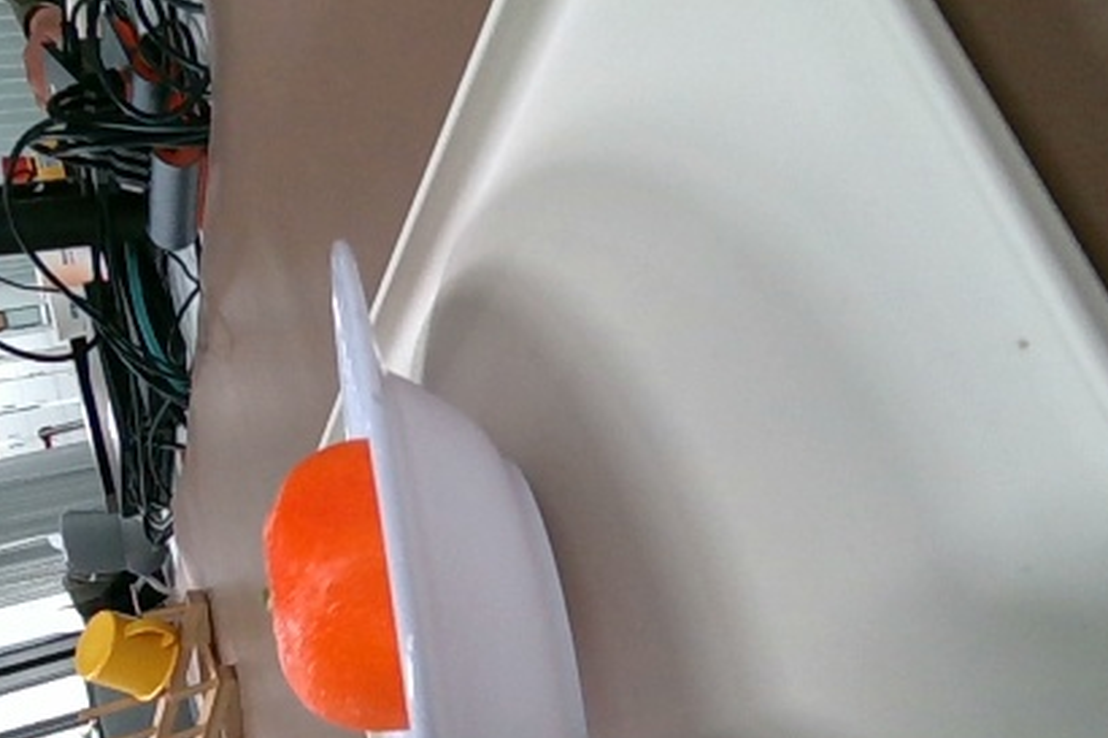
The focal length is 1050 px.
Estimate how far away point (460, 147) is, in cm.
25.3
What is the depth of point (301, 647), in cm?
23.9
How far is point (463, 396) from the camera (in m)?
0.298
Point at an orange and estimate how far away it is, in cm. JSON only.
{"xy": [333, 628], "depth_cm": 23.1}
